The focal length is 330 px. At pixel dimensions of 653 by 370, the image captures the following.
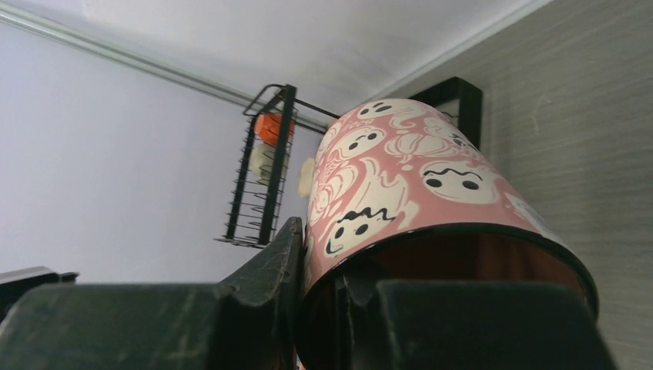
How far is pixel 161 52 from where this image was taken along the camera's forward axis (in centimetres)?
73.6

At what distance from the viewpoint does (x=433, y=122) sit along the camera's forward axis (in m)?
0.141

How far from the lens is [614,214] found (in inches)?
13.06

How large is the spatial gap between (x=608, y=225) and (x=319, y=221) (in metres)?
0.368

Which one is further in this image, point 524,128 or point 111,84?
point 111,84

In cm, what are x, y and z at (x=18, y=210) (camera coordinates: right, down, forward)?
(-57.7, 4.0, 62.5)

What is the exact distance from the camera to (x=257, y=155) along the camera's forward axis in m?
0.600

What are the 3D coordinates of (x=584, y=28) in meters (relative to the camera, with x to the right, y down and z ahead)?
(0.317, -0.193, 0.398)

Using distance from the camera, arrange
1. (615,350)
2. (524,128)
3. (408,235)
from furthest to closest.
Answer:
(524,128) > (615,350) > (408,235)

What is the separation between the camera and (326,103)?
2.840 feet

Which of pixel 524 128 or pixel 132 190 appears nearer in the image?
pixel 524 128

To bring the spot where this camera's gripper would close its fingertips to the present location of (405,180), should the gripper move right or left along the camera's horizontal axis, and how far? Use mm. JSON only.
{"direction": "right", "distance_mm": 28}

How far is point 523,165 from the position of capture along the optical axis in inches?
16.79

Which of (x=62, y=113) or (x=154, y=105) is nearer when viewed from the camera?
(x=62, y=113)

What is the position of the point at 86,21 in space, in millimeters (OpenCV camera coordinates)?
(-476, -338, 664)

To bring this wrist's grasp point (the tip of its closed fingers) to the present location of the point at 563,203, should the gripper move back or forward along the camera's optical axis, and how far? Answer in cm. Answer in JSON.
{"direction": "forward", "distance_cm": 22.5}

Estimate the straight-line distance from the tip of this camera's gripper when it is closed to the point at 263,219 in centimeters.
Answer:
36.0

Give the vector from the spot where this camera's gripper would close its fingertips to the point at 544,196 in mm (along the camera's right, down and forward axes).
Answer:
(268, -9, 245)

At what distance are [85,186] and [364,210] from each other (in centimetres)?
76.9

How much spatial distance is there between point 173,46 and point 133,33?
0.079m

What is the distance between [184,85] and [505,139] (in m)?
0.700

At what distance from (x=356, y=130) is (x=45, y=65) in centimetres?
81.4

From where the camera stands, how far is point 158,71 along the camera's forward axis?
2.518 feet

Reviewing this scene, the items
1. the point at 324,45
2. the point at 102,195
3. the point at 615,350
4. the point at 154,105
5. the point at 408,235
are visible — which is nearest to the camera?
the point at 408,235

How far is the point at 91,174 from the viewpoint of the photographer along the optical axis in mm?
687

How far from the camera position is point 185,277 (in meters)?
0.755

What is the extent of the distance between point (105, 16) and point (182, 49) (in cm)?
14.6
